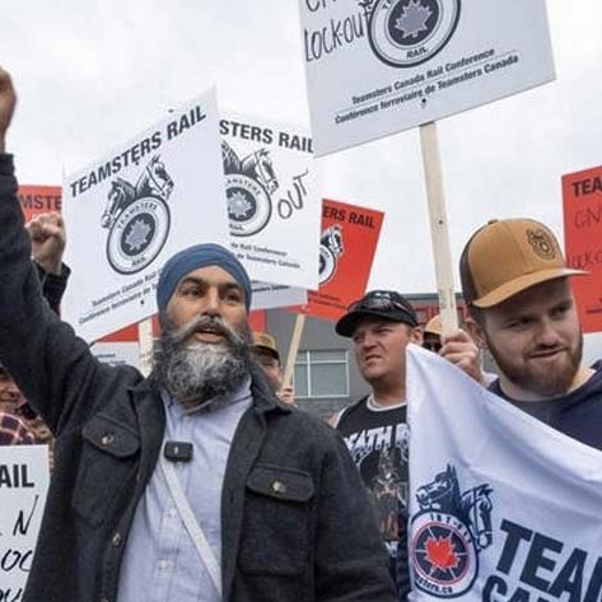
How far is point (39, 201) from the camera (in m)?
6.11
